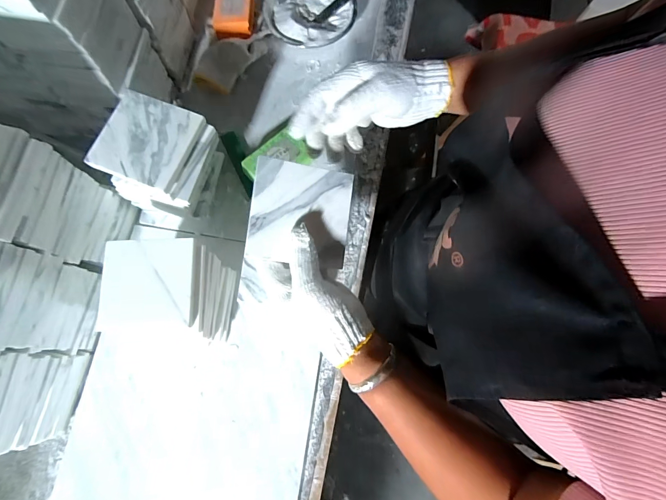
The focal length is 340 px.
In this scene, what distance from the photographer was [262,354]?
1.475 ft

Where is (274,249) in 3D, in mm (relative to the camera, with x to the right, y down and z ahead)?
(-58, 0, 324)

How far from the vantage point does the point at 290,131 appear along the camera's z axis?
1.111ft

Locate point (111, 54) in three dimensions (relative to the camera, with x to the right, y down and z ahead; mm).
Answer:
(-256, -224, 372)

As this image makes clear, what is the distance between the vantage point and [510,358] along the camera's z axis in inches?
7.58

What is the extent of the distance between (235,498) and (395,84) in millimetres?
506

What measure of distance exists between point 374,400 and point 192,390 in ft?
0.853

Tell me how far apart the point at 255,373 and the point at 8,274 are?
288 mm

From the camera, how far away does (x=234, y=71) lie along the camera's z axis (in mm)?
526

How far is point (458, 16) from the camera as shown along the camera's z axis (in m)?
1.713

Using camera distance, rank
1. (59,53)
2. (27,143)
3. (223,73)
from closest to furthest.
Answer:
1. (27,143)
2. (59,53)
3. (223,73)

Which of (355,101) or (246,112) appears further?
(246,112)

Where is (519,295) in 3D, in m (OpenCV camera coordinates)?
(0.103, 0.025, 0.193)

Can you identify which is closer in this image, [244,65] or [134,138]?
[134,138]

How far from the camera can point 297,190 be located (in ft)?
1.099

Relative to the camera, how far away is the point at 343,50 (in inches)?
22.37

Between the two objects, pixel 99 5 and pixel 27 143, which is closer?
pixel 27 143

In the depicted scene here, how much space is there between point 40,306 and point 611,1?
5.406 feet

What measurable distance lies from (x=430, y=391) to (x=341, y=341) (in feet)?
0.306

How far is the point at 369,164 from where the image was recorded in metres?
0.537

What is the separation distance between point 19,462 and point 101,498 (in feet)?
0.397

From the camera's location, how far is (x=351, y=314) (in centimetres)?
32.1

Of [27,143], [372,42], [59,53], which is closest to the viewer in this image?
[27,143]
